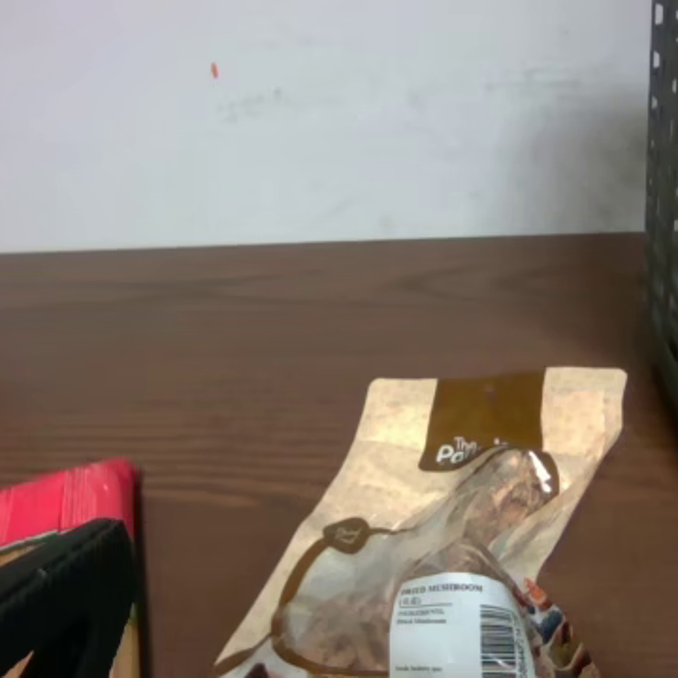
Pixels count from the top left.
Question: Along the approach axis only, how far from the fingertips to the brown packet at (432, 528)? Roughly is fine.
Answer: 6 inches

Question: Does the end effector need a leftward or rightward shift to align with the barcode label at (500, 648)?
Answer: right

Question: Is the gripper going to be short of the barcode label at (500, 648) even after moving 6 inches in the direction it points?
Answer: nope

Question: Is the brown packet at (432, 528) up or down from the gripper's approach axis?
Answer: down

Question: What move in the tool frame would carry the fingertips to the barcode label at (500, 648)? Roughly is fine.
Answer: right: 1 inch, down: 4 inches, forward: 3 inches

